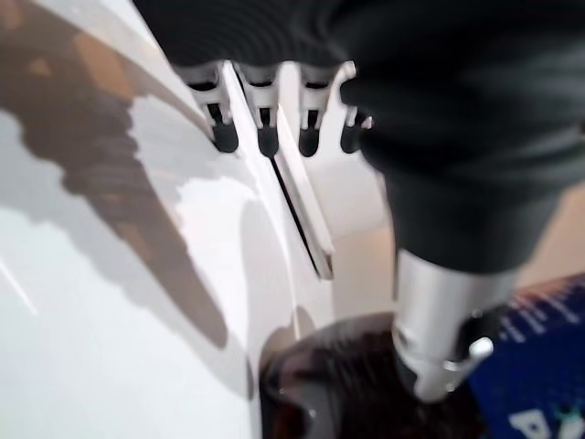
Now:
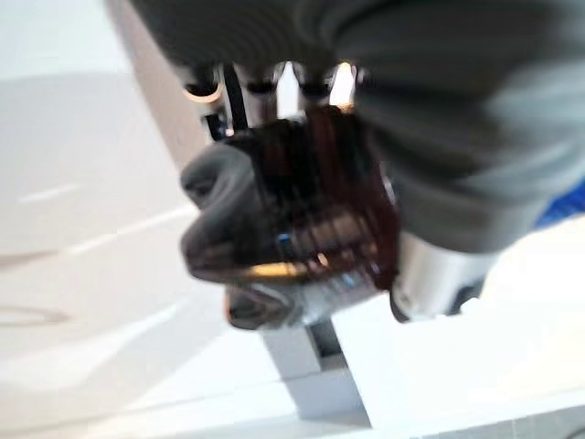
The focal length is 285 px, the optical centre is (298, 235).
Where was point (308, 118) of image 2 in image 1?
moved
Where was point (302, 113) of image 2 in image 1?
moved
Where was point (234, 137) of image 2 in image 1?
on the gripper
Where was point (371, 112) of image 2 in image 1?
on the gripper
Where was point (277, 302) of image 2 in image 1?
moved
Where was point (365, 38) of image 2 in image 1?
on the gripper
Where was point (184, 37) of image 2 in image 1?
on the gripper
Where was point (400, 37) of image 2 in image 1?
on the gripper
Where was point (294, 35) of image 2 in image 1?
on the gripper
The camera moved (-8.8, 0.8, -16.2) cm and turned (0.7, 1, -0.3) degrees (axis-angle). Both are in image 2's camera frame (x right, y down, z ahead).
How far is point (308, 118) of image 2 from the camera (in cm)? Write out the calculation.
Same point in image 1: it moved, so can't triangulate
Depth: about 9.6 cm
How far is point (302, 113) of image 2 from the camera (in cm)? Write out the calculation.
Same point in image 1: it moved, so can't triangulate
Depth: about 9.8 cm
